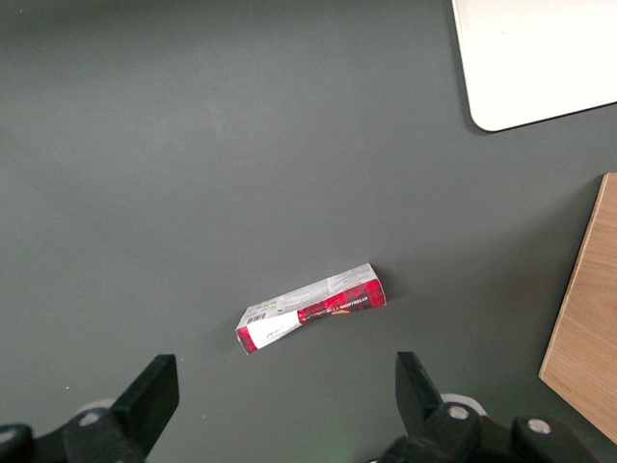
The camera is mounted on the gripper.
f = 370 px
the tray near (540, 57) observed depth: 55.0 cm.
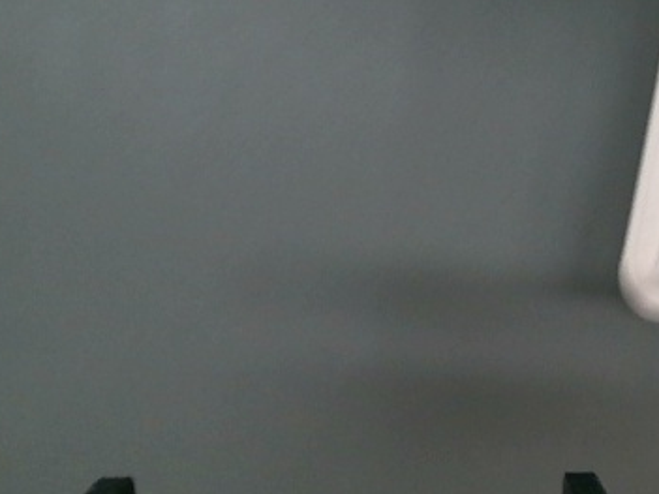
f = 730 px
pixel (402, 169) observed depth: 47.4 cm.
